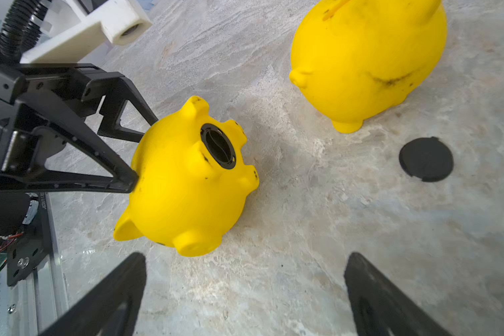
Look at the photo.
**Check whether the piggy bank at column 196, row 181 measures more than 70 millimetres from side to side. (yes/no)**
yes

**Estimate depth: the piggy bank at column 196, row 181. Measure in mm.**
approx. 160 millimetres

